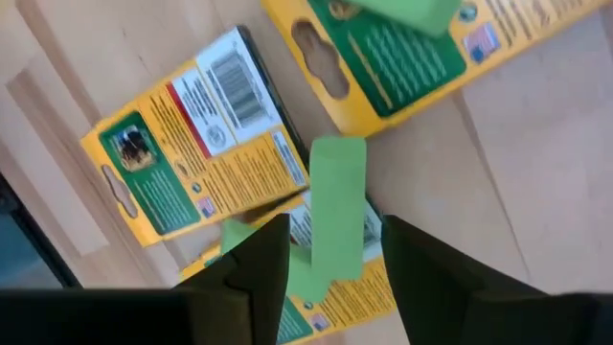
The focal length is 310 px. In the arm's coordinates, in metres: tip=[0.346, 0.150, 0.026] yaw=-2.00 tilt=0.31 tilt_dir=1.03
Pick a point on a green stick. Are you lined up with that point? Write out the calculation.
Green stick: pixel (337, 207)
Spot straight below the gripper: (343, 213)
Gap right in the picture ≈ -0.002 m
Gap up in the picture ≈ 0.002 m
Picture right, in the arm's axes = (cos(yaw), sin(yaw)) = (cos(-2.00), sin(-2.00)) = (-0.416, -0.909)
Picture up, in the arm's axes = (-sin(yaw), cos(yaw)) = (0.909, -0.416)
Move = gap right * picture right + gap up * picture up = -0.002 * (-0.416, -0.909) + 0.002 * (0.909, -0.416) = (0.003, 0.001) m
New position = tip + move = (0.346, 0.150) + (0.003, 0.001) = (0.349, 0.151) m
Distance to move = sqrt(0.003^2 + 0.001^2) = 0.003 m
Lined up (within 0.02 m)? 0.003 < 0.02, so yes
